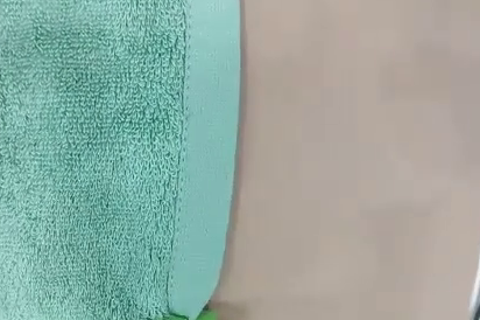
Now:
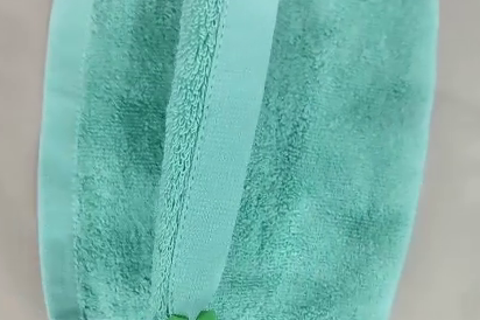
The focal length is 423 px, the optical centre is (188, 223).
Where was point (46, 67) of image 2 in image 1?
out of view
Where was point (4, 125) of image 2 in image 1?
out of view
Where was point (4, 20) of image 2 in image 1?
out of view
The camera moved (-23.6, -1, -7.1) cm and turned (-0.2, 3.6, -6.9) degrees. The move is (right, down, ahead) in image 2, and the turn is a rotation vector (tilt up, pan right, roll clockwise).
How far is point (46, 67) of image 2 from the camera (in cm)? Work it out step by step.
In image 1: out of view, so can't triangulate
Depth by eye ≈ 17.0 cm
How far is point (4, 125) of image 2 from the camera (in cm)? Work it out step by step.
In image 1: out of view, so can't triangulate
Depth by eye ≈ 17.4 cm
